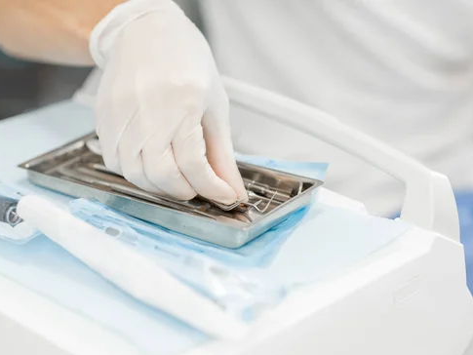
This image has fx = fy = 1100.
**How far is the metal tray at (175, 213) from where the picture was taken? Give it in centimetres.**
Somewhere near 67.7 centimeters.

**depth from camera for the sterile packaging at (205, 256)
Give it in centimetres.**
That's 65.0 centimeters.

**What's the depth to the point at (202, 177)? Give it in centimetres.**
Roughly 69.0 centimeters from the viewpoint.

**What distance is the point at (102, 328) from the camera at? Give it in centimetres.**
About 60.4 centimeters from the camera.

